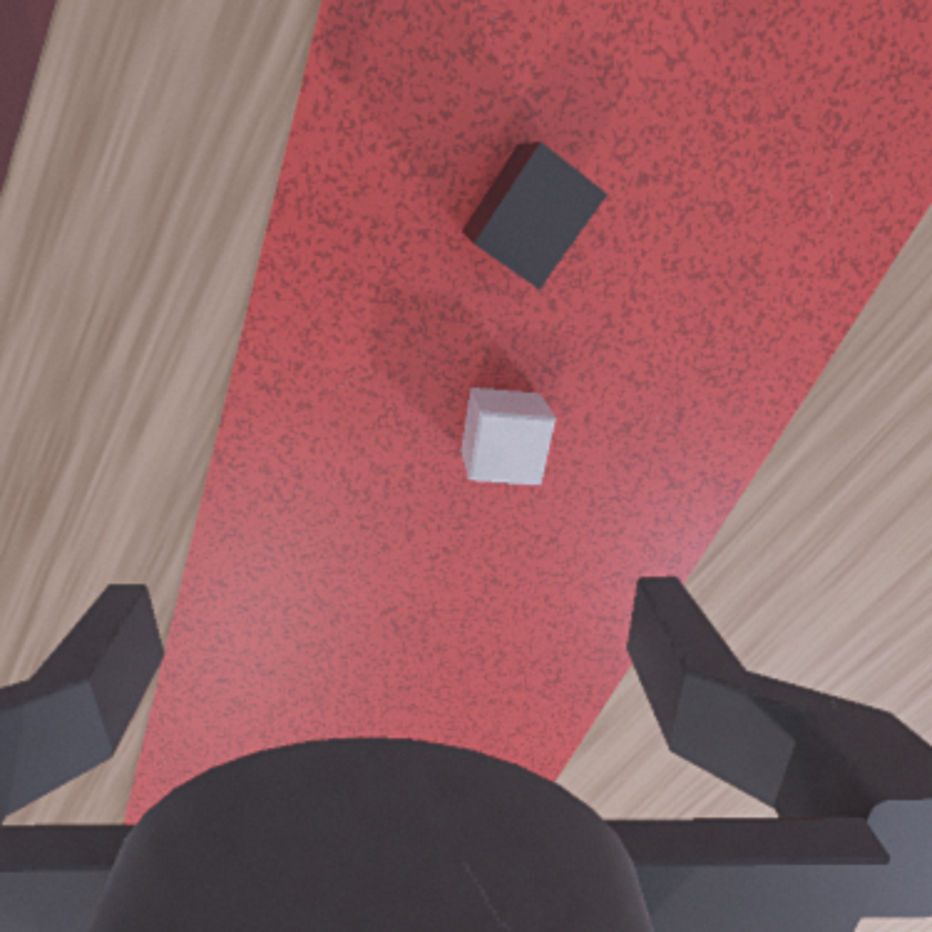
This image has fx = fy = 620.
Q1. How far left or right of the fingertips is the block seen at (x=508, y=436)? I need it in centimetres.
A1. 3.8 cm to the right, roughly.

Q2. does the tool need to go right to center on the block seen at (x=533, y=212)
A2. Yes

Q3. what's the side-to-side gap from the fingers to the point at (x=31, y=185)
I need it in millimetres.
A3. Close to 125 mm to the left.

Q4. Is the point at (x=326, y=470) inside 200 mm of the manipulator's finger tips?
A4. Yes

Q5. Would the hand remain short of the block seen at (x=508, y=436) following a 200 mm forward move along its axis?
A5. No

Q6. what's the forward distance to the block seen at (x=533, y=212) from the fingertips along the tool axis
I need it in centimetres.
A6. 9.7 cm forward.

